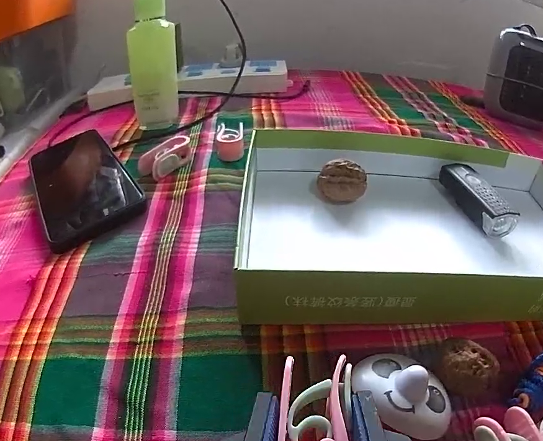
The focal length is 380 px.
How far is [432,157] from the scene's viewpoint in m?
0.272

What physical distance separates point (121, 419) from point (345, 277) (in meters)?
0.113

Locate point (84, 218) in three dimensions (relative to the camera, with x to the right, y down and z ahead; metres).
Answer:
(-0.125, -0.007, 0.236)

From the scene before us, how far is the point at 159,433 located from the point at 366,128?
1.021 feet

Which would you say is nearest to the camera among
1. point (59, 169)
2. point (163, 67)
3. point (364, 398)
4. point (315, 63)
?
point (364, 398)

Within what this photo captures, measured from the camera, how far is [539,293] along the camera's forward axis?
0.156 meters

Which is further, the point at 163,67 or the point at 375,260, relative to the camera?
the point at 163,67

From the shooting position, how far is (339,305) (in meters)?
0.163

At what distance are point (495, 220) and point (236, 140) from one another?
7.72 inches

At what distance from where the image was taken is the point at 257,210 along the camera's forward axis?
24.5 cm

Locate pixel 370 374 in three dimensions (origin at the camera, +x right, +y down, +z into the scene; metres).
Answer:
(0.037, 0.058, 0.132)

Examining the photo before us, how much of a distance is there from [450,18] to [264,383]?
2.222 feet

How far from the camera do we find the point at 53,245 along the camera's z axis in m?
0.220

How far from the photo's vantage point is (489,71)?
424 millimetres

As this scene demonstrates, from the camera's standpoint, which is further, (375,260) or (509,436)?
(375,260)

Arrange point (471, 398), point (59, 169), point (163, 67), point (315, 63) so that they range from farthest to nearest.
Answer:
point (315, 63) → point (163, 67) → point (59, 169) → point (471, 398)

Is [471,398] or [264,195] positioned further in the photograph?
[264,195]

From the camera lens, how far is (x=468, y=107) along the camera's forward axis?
1.531 feet

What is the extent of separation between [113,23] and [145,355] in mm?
591

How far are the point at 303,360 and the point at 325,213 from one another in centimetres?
10.9

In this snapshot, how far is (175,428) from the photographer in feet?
0.440

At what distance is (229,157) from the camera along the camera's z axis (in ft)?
0.987

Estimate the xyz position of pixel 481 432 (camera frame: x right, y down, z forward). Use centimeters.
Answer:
(8.2, 8.0, 11.6)
